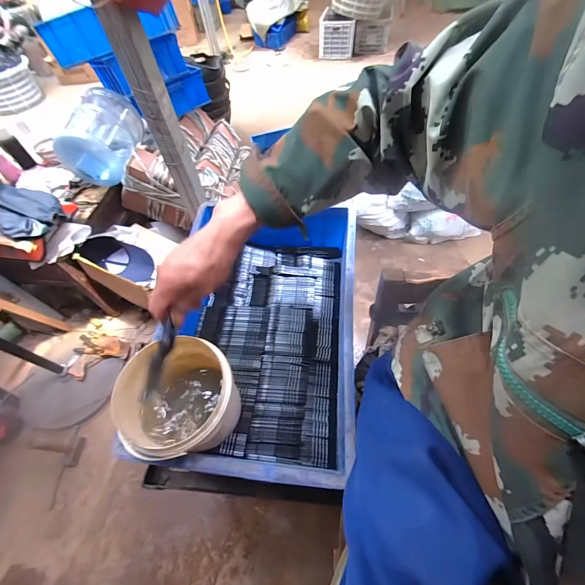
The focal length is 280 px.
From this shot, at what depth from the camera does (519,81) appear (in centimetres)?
17.9

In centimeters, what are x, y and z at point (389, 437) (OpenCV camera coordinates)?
(9.9, 14.9, 28.8)

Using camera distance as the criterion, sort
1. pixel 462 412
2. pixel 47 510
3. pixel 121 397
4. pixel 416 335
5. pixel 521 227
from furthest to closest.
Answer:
pixel 47 510 → pixel 121 397 → pixel 416 335 → pixel 462 412 → pixel 521 227

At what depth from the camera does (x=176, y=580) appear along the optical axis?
0.906m

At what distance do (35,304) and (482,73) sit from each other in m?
1.762

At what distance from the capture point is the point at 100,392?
4.080ft

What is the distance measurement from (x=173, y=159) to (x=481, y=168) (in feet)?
3.865

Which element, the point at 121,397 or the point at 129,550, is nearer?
the point at 121,397

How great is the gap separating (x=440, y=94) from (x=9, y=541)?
169.4 centimetres

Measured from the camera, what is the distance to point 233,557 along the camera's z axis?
920 millimetres

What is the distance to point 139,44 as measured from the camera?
2.795ft

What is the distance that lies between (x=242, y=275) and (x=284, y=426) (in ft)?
1.160

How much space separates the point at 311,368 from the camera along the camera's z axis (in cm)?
56.0

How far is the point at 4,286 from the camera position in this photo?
3.934 ft

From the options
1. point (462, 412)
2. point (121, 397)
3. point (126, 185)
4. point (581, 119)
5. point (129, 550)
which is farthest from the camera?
point (126, 185)

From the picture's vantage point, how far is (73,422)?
1.173m

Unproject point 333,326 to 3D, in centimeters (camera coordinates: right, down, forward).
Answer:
(9.0, 7.5, 61.7)

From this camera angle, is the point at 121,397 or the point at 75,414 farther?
the point at 75,414

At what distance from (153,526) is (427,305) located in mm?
1201

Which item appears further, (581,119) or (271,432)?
(271,432)

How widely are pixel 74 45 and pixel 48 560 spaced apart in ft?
6.538

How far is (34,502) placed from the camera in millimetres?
1032

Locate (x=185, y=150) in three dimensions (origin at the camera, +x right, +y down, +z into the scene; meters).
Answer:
(-0.423, -0.559, 1.116)
